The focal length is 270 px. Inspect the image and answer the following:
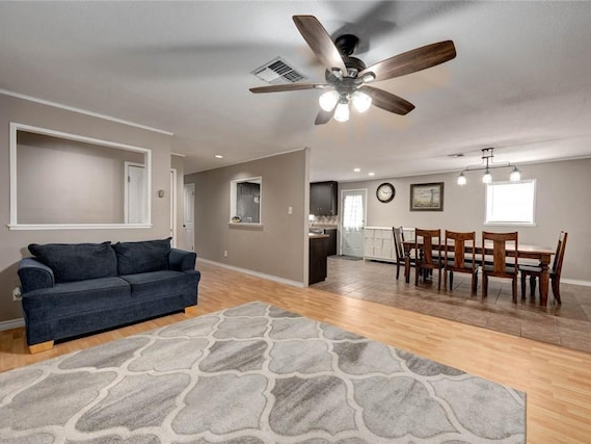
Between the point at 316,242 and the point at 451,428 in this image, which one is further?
the point at 316,242

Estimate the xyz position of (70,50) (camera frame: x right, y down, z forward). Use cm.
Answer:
(-166, -127, 208)

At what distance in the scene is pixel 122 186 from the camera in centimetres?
461

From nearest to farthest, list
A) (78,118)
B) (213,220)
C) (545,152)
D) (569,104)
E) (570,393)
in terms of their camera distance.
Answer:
(570,393) → (569,104) → (78,118) → (545,152) → (213,220)

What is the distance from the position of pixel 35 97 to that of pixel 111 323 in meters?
2.51

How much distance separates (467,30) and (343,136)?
2.36 metres

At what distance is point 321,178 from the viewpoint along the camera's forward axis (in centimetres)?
825

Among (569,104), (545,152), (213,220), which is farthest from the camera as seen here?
(213,220)

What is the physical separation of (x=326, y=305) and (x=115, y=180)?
3.94 metres

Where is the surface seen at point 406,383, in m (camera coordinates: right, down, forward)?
(0.82, 1.19, 1.92)

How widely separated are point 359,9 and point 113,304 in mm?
3294

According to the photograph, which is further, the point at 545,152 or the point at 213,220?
the point at 213,220

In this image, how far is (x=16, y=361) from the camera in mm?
2319

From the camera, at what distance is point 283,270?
5.01m

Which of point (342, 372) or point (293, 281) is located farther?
point (293, 281)

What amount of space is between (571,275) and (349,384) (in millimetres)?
5631

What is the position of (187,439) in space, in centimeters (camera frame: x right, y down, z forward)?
(-58, 117, 148)

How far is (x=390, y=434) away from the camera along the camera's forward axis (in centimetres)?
147

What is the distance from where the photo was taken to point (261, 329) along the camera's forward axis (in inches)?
114

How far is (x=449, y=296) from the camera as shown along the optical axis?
3.98 meters

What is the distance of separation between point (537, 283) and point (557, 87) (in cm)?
413

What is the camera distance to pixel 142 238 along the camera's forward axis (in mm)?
3837

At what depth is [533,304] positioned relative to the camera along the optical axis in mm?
3566
